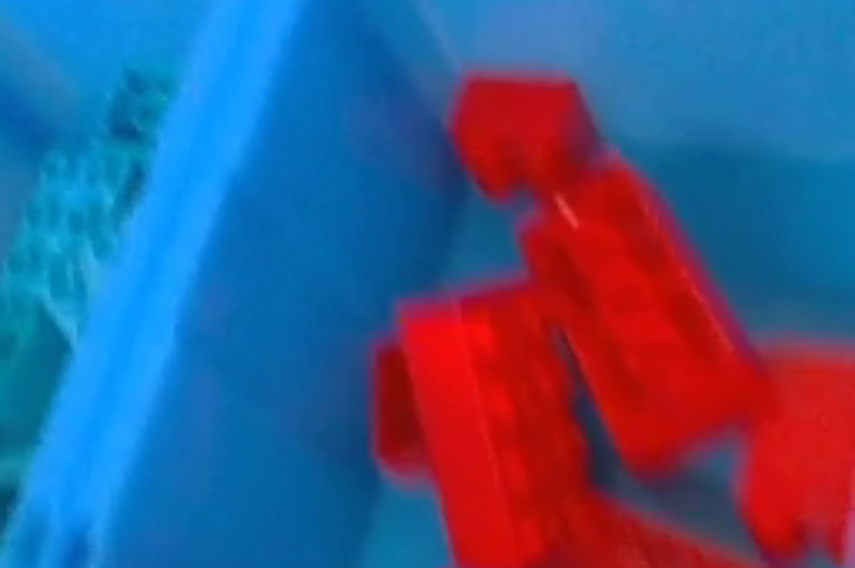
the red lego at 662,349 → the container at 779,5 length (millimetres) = 80
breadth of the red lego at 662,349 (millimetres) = 34
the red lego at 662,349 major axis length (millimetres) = 68
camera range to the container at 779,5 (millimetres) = 287
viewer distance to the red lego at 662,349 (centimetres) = 29
